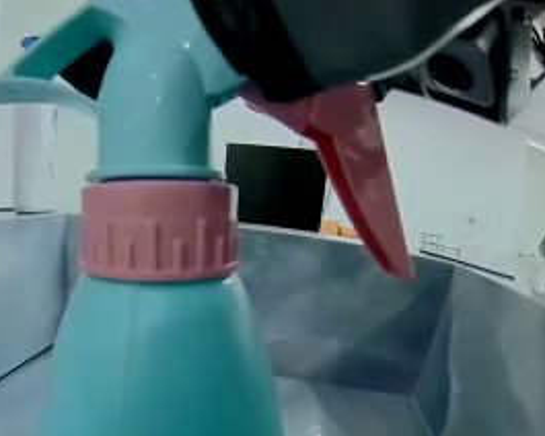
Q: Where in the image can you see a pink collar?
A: (157, 231)
